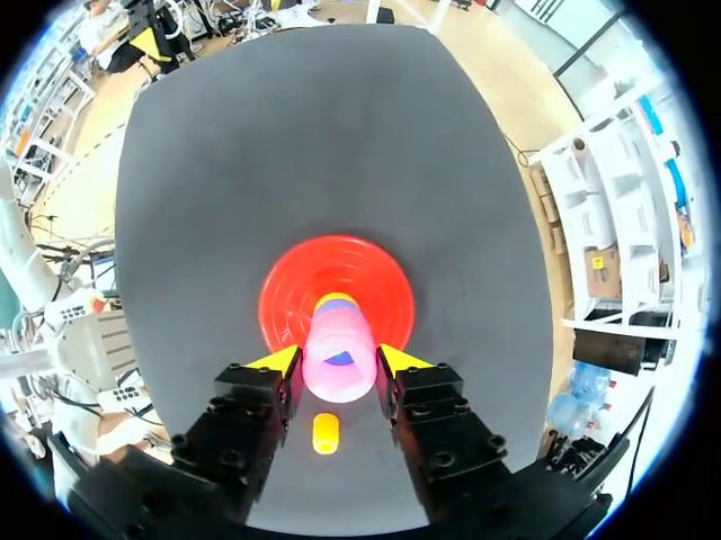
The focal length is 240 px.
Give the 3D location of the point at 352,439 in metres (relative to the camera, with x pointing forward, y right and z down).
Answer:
(0.253, 0.006, 0.234)

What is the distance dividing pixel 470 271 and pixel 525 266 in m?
0.108

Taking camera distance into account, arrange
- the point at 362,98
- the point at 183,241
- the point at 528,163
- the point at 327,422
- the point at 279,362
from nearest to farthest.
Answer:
the point at 279,362 → the point at 327,422 → the point at 183,241 → the point at 362,98 → the point at 528,163

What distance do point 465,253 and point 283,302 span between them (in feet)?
0.744

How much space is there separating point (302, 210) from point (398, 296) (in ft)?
0.476

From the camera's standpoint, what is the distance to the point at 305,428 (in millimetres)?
251

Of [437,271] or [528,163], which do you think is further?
[528,163]

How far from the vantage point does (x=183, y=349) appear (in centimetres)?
24.8

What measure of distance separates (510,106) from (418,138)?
1.689 meters

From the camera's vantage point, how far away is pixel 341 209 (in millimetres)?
273

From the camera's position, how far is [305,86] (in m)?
0.281

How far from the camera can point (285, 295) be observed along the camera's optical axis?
24.1 centimetres

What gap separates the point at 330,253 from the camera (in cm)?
24.8

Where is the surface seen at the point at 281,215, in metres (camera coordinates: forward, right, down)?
(0.268, -0.077, -0.056)

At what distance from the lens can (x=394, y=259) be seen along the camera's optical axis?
10.71 inches

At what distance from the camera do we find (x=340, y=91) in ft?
0.930

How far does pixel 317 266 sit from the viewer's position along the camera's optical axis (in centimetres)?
24.6

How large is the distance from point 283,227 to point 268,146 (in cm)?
11.5

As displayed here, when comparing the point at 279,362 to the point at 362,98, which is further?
the point at 362,98

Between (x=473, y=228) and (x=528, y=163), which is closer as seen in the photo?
(x=473, y=228)

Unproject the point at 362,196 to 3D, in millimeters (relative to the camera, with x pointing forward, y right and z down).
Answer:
(275, 18, -79)

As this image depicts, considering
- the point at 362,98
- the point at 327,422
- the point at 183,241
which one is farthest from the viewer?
the point at 362,98

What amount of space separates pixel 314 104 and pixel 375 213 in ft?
0.604
